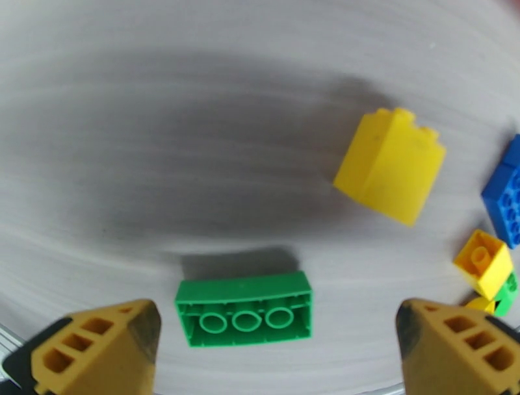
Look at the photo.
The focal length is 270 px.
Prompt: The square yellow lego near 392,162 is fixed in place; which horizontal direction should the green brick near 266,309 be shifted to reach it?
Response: Right.

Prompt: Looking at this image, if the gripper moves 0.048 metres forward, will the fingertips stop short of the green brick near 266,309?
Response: No.

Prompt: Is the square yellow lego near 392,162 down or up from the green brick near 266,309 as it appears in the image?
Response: Up.

